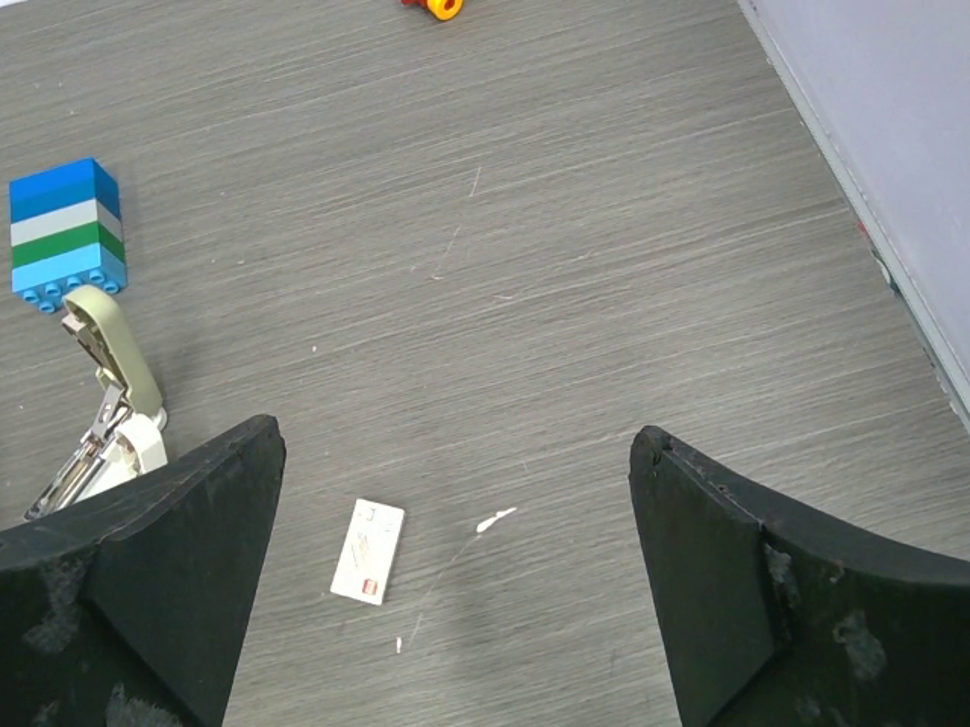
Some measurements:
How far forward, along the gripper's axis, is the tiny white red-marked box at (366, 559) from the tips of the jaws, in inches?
2.7in

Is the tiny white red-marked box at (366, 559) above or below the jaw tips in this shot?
below

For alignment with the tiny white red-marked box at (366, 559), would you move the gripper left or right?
left

